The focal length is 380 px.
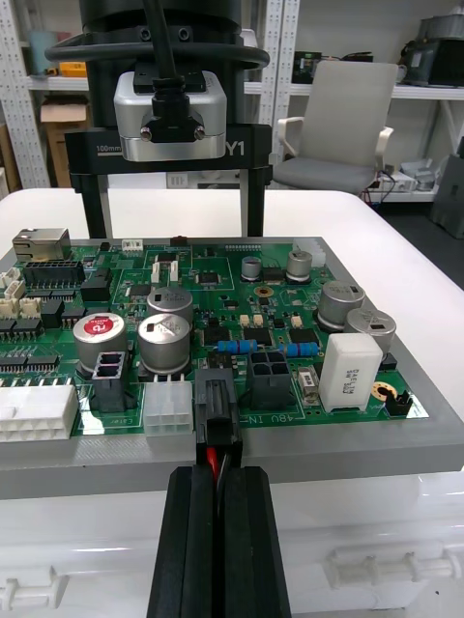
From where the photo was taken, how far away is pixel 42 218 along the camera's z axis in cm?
65.5

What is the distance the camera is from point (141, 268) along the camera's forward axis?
8.05 inches

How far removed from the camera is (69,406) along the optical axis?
0.374 feet

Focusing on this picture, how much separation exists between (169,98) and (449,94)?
3.019 meters

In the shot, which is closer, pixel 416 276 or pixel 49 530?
pixel 49 530

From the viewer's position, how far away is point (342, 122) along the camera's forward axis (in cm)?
197.8

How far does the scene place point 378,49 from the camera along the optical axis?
103.55 inches

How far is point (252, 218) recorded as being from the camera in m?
0.240

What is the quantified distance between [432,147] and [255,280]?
333.4 cm

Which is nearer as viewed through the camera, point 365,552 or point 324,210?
point 365,552

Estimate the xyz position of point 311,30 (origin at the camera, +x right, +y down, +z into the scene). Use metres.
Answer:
(0.558, -1.869, 2.521)

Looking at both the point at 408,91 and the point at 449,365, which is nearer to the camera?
the point at 449,365

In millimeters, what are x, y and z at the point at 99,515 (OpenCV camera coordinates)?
(-43, 69, 124)

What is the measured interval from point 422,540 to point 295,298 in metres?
0.107

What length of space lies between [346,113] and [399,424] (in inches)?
86.52

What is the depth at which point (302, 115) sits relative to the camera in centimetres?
239.1

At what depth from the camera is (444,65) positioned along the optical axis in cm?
236.8
